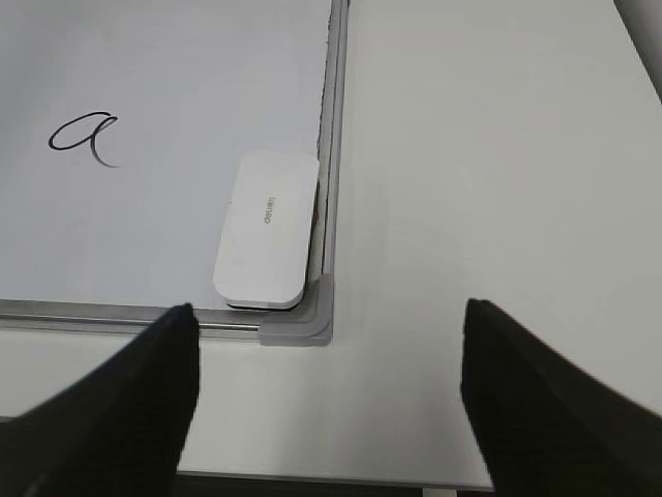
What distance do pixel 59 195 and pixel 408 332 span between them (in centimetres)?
29.9

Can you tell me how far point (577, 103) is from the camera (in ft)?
1.549

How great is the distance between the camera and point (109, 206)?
1.338 ft

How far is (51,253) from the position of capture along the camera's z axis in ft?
1.259

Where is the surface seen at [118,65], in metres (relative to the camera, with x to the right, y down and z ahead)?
(-0.215, -0.164, 0.511)

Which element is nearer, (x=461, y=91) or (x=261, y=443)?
(x=261, y=443)

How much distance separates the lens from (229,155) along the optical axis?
43.7 cm

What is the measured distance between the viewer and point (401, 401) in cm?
32.1

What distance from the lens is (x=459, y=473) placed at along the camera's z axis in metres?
0.297

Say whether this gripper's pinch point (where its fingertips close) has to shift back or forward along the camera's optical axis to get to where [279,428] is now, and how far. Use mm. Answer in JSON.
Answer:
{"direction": "forward", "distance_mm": 193}

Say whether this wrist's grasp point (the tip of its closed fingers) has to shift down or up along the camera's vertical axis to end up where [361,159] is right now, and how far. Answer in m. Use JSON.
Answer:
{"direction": "up", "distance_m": 0.086}

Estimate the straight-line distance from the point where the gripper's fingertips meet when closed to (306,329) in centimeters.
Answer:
21.8

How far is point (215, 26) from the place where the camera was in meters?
0.548

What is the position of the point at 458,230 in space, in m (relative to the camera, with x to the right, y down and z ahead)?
(0.097, 0.001, 0.394)

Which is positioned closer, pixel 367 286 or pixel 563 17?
pixel 367 286

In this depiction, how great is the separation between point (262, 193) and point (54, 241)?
0.165 metres

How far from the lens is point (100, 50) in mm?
526

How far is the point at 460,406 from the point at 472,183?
7.21 inches

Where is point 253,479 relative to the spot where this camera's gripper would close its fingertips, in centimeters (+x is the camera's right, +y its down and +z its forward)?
(-4.6, 12.3, 18.2)

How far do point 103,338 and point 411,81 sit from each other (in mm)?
351

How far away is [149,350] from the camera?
0.094 metres

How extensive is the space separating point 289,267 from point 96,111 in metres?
0.269

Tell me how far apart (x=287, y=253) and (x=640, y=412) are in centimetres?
27.8

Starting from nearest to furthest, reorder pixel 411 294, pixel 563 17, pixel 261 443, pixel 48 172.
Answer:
pixel 261 443 < pixel 411 294 < pixel 48 172 < pixel 563 17

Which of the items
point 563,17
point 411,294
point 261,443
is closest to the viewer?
point 261,443

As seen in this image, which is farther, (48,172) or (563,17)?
(563,17)

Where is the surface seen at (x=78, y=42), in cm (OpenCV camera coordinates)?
(-26.6, -19.5, 53.4)
